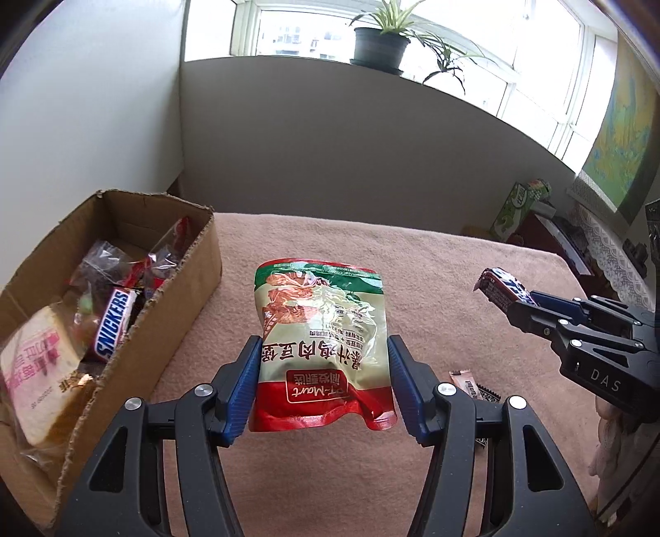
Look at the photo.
Depth estimate for point 455,271, please. [inches] Number only.
10.3
Would point 361,317 be farther from the viewpoint than point 517,348? Return a boolean.
False
Compute the depth of point 179,328 in camera coordinates. [inches] Number only.
5.8
Point 213,82 is how far from the camera (inches)? Number only.
17.5
Guess how far point 292,454 is from the lens. [inches] Number only.
4.8
Give me the range from the camera to point 384,339. [inches] Number only.
4.6
how far away is point 213,82 from point 455,271
[inches] Number only.
25.6
